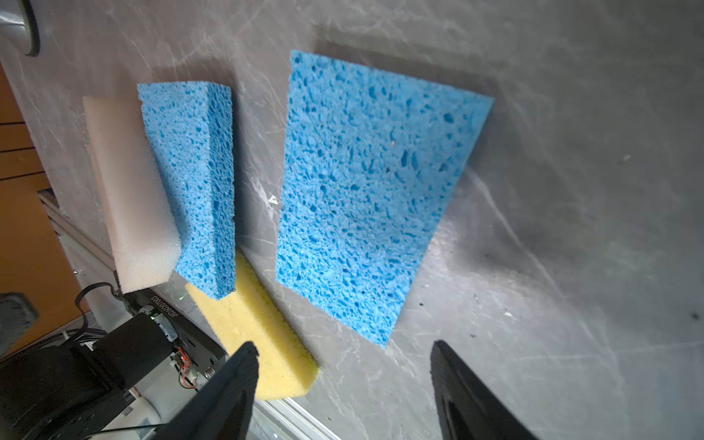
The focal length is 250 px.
Which direction, right or left, gets the yellow sponge at (245, 318) over to the blue sponge at (382, 132)?
[A] left
[B] right
[B]
The blue sponge at (382, 132) is fixed in place. Closer to the camera or farther from it: which way does the yellow sponge at (245, 318) have to go to reach it?
[A] farther
[B] closer
[B]
Compared to the blue sponge at (382, 132), is the yellow sponge at (245, 318) down or up on screen?
[A] down
[B] up
[A]
